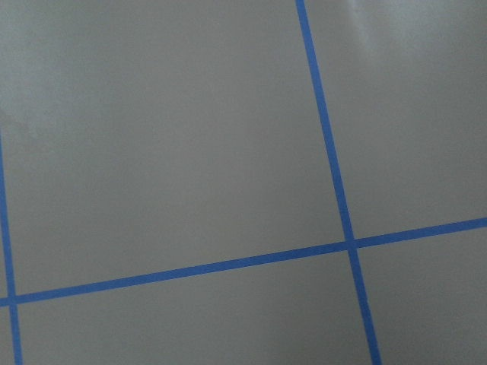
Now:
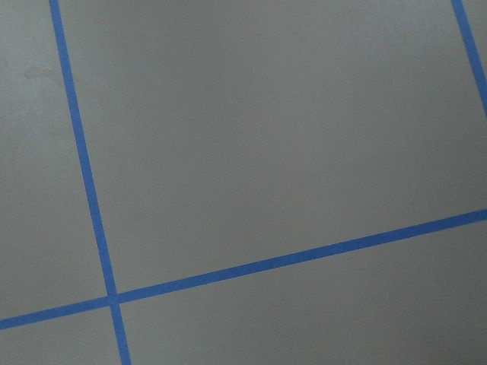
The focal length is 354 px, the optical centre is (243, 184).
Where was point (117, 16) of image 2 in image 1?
[41, 65]
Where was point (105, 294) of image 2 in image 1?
[6, 295]
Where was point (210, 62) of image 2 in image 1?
[110, 108]
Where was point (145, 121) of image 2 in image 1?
[53, 153]
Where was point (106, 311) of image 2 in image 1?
[6, 310]
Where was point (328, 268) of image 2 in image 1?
[188, 285]
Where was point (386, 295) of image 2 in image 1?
[234, 312]
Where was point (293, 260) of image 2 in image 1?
[161, 277]
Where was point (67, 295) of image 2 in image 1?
out of view
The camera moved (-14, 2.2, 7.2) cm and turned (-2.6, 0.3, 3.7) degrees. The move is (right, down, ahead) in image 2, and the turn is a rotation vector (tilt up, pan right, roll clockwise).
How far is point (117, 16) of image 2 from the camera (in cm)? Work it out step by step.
In image 1: (41, 65)
Lens distortion: small
With the camera's turn undone = (41, 65) rotated by (2.6, -0.3, -3.7) degrees = (27, 60)
Parallax in x = 27 - 117 = -90 px
Pixels from centre = 27 - 243 = -216 px
Depth = (focal length × move right - pixels from centre × move ahead) / parallax = (354 × (-14) - (-216) × 7.2) / (-90) = (-4956 - (-1555.2)) / (-90) = -3400.8 / (-90) = 37.8 cm
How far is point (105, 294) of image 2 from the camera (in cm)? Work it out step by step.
In image 1: (6, 295)
Lens distortion: small
With the camera's turn undone = (6, 295) rotated by (2.6, -0.3, -3.7) degrees = (14, 293)
Parallax in x = 14 - 105 = -91 px
Pixels from centre = 14 - 243 = -229 px
Depth = (focal length × move right - pixels from centre × move ahead) / parallax = (354 × (-14) - (-229) × 7.2) / (-91) = (-4956 - (-1648.8)) / (-91) = -3307.2 / (-91) = 36.3 cm
